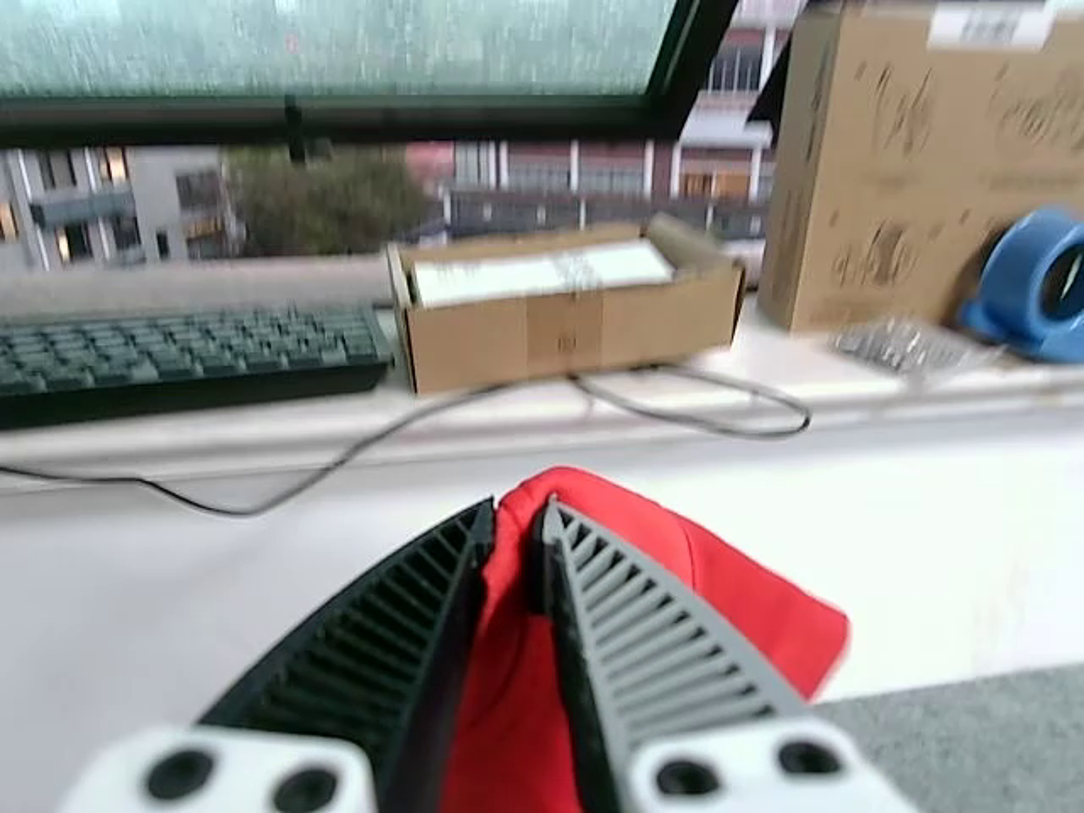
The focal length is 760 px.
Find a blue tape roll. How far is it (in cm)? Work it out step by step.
Pixel: (1037, 282)
Endpoints: (1020, 219), (1020, 353)
Size in the image = 353 - 219 = 134 px
Physical size: about 8.3 cm
Distance = focal length * physical size / size in the image = 760 * 8.3 / 134 = 47.1 cm
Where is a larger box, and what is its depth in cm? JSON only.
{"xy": [923, 153], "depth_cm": 46.5}
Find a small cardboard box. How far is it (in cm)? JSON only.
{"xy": [569, 314], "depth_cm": 40.7}
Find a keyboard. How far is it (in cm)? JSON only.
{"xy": [188, 349], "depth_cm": 40.1}
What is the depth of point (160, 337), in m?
0.418
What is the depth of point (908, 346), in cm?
48.1
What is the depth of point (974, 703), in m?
0.557
